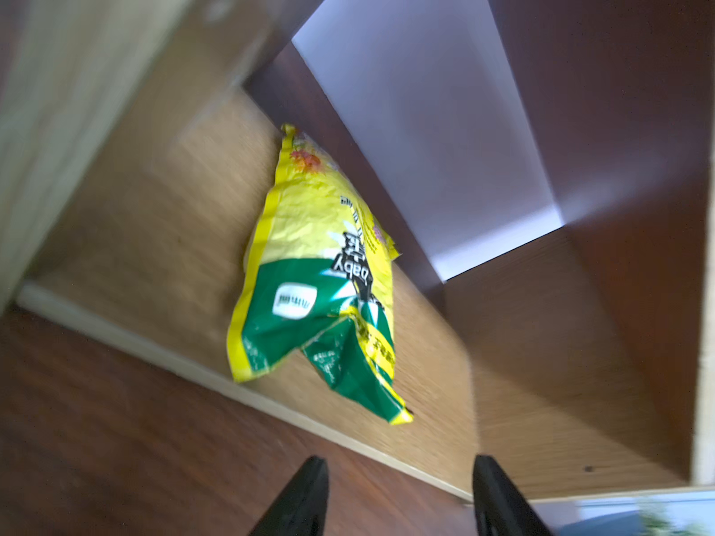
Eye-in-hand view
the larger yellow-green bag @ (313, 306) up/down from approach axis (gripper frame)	up 27 millimetres
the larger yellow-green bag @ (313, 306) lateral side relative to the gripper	left
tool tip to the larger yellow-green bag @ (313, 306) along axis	40 millimetres
